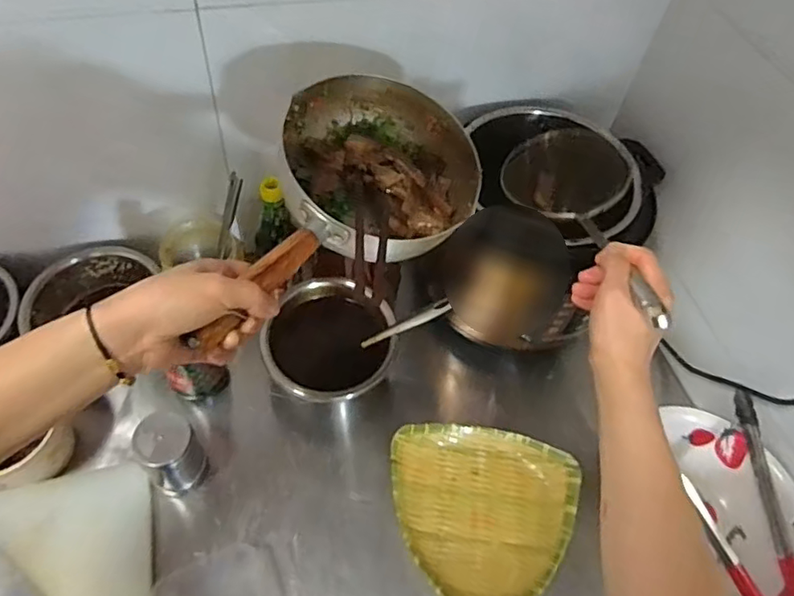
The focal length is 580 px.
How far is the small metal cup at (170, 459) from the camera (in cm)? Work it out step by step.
Endpoints: (145, 417), (196, 487)
Physical span: about 9.9 cm
Apparent span = sqrt((196 - 145)^2 + (487 - 417)^2) = 87 px
Distance from the camera = focal length * physical span / apparent span = 580 * 9.9 / 87 = 66.0 cm
